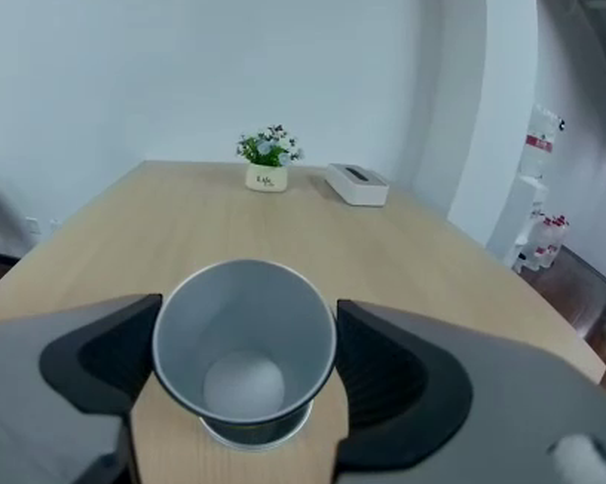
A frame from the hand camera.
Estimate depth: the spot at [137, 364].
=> About 0.06 m
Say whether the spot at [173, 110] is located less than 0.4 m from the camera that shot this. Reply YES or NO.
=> NO
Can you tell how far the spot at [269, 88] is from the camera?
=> About 0.69 m
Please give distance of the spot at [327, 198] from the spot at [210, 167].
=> About 0.44 m
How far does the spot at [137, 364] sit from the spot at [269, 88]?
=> About 0.87 m
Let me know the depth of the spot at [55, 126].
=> About 0.49 m
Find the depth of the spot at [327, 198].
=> About 0.65 m
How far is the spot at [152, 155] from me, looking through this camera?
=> About 0.71 m
